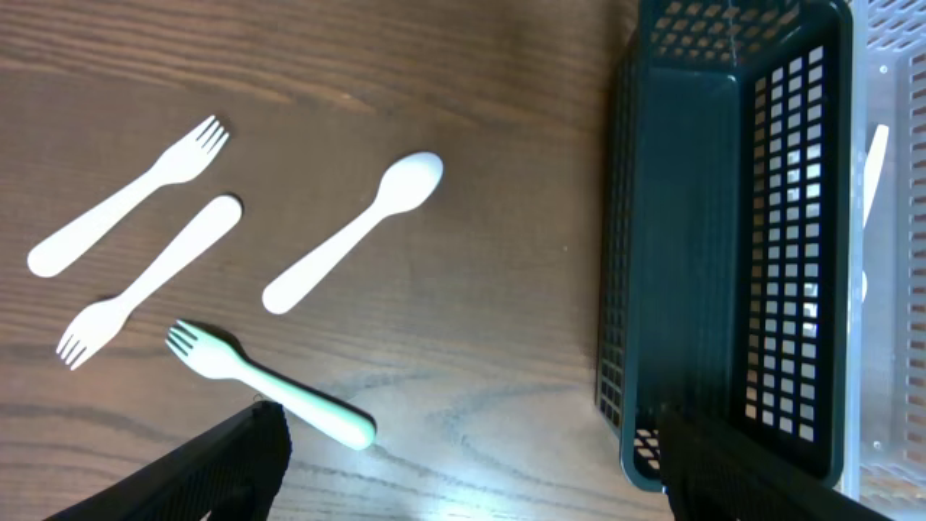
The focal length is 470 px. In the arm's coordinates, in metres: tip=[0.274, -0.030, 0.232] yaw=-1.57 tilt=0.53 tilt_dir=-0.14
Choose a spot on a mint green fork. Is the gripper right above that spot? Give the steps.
Mint green fork: at (210, 356)
Where the gripper would land: (437, 329)
Error right in the picture ≈ -0.154 m
Error up in the picture ≈ -0.019 m
Picture right, in the arm's axes = (cos(yaw), sin(yaw)) = (cos(-1.57), sin(-1.57)) = (0.001, -1.000)
Picture up, in the arm's axes = (-sin(yaw), cos(yaw)) = (1.000, 0.001)
Move = error right × picture right + error up × picture up = -0.154 × (0.001, -1.000) + (-0.019) × (1.000, 0.001) = (-0.019, 0.154) m
Target = tip + move = (0.274, -0.030) + (-0.019, 0.154) = (0.255, 0.124) m
Distance to move = √((-0.019)² + 0.154²) = 0.155 m
Lined up (within 0.02 m)? 0.155 ≥ 0.02, so no
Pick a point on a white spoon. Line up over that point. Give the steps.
White spoon: at (410, 181)
Where the gripper would land: (437, 329)
Error right in the picture ≈ -0.020 m
Error up in the picture ≈ 0.104 m
Picture right, in the arm's axes = (cos(yaw), sin(yaw)) = (cos(-1.57), sin(-1.57)) = (0.001, -1.000)
Picture up, in the arm's axes = (-sin(yaw), cos(yaw)) = (1.000, 0.001)
Move = error right × picture right + error up × picture up = -0.020 × (0.001, -1.000) + 0.104 × (1.000, 0.001) = (0.104, 0.020) m
Target = tip + move = (0.274, -0.030) + (0.104, 0.020) = (0.378, -0.010) m
Distance to move = √(0.104² + 0.020²) = 0.106 m
Lined up before moving (within 0.02 m)? 0.106 ≥ 0.02, so no
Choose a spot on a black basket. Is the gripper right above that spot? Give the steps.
Black basket: at (725, 277)
Where the gripper would land: (437, 329)
Error right in the picture ≈ 0.214 m
Error up in the picture ≈ 0.040 m
Picture right, in the arm's axes = (cos(yaw), sin(yaw)) = (cos(-1.57), sin(-1.57)) = (0.001, -1.000)
Picture up, in the arm's axes = (-sin(yaw), cos(yaw)) = (1.000, 0.001)
Move = error right × picture right + error up × picture up = 0.214 × (0.001, -1.000) + 0.040 × (1.000, 0.001) = (0.040, -0.214) m
Target = tip + move = (0.274, -0.030) + (0.040, -0.214) = (0.314, -0.244) m
Distance to move = √(0.040² + (-0.214)²) = 0.218 m
Lined up (within 0.02 m)? 0.218 ≥ 0.02, so no
